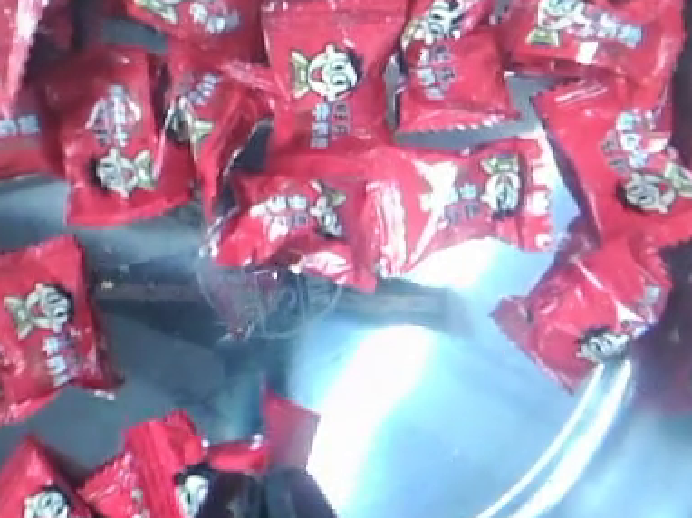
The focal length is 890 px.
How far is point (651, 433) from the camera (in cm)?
21.7
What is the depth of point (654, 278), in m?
0.207
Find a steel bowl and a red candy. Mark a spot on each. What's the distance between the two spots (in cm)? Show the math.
Steel bowl: at (529, 515), depth ≈ 23.1 cm
Red candy: at (582, 317), depth ≈ 21.1 cm
Offset in the image plane ≈ 5.2 cm
Depth offset = 23.1 - 21.1 = 2.0 cm
Straight-line distance = √(offset in the image plane² + depth offset²) = √(5.2² + 2.0²) = 5.6 cm
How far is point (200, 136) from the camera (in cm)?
19.8
